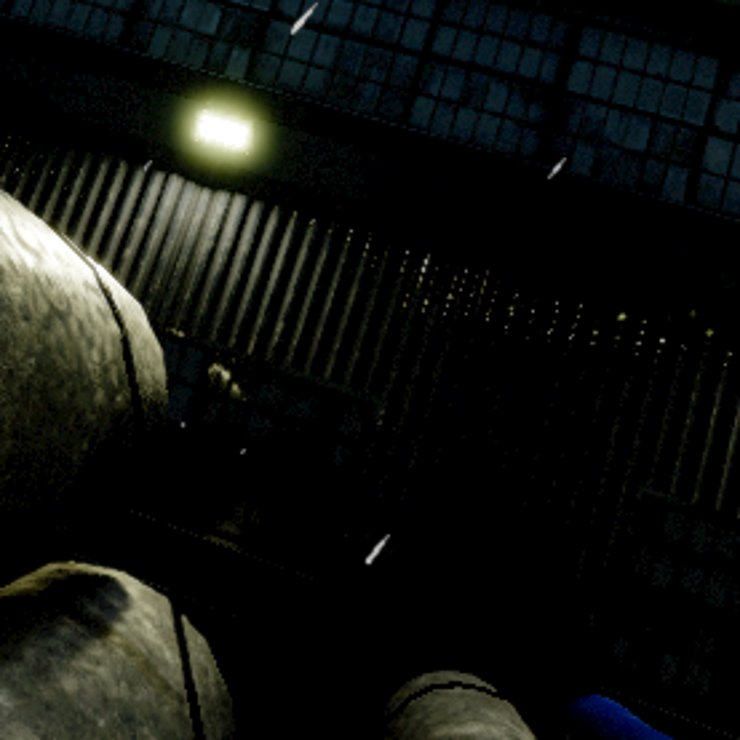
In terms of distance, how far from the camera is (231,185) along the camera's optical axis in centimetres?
715

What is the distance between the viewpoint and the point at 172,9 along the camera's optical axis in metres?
7.38

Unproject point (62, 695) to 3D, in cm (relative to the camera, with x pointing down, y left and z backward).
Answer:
(119, 116, -324)

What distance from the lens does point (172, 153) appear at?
281 inches

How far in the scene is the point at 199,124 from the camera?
276 inches

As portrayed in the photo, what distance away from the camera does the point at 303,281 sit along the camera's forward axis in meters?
7.14

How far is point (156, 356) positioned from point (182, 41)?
370 cm

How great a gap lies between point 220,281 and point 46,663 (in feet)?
13.6

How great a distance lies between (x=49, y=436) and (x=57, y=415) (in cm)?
9

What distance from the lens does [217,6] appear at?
7407 millimetres

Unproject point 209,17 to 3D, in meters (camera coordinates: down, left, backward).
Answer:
(-3.26, 1.48, -7.39)

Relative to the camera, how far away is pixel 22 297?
8.90ft

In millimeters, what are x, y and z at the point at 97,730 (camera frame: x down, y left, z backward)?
(1304, 1026, -3241)

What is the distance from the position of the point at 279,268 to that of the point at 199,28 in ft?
7.96

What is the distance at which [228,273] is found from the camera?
7101 mm

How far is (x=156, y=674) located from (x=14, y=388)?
6.85ft

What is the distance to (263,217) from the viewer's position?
7.15 meters
